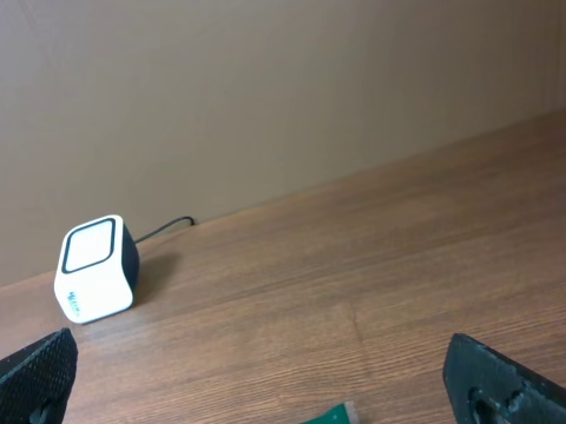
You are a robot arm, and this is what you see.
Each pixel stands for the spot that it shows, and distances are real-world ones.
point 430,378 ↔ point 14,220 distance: 64.4 centimetres
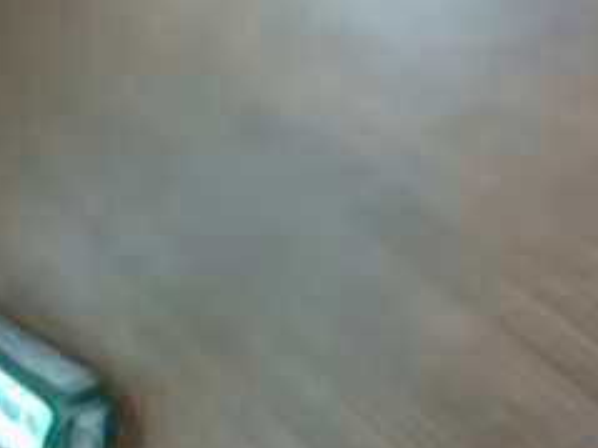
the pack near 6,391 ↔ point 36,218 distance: 6.7 centimetres
